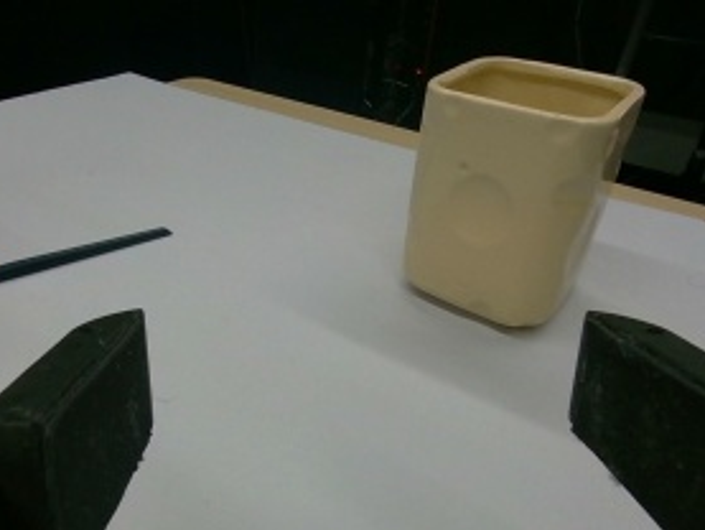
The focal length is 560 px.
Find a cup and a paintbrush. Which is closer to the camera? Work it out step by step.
Cup: at (523, 187), depth: about 23.2 cm
Paintbrush: at (31, 268), depth: about 30.8 cm
Depths: 23.2 < 30.8
Closer: cup
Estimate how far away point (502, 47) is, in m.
1.791
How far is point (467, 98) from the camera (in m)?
0.230
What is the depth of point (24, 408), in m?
0.066
